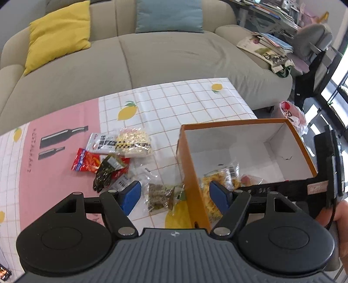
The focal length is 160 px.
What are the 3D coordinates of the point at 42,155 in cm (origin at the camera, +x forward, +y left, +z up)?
(35.0, 38.1, -2.7)

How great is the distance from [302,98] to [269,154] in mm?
1024

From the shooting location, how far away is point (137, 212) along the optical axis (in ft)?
1.019

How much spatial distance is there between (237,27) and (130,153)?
4.231 ft

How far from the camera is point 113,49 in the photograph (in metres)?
0.687

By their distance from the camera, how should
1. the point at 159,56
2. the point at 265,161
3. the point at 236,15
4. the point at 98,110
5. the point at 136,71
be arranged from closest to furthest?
the point at 265,161 < the point at 98,110 < the point at 136,71 < the point at 159,56 < the point at 236,15

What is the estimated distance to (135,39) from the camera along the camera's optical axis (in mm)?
752

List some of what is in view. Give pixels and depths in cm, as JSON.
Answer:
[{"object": "green packet", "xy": [160, 196], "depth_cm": 30.3}]

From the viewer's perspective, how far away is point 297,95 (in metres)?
0.974

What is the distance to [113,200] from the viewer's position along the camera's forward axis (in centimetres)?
8.6

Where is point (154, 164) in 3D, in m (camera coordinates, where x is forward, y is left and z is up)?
(0.373, 0.046, -0.045)

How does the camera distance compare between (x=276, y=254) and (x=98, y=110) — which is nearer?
(x=276, y=254)

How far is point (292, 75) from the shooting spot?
885mm

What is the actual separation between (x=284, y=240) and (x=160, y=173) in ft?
1.074

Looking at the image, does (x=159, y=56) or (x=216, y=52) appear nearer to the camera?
(x=159, y=56)

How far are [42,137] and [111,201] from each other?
1.586 feet

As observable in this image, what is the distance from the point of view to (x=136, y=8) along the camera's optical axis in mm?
733

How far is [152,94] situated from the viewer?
510 mm
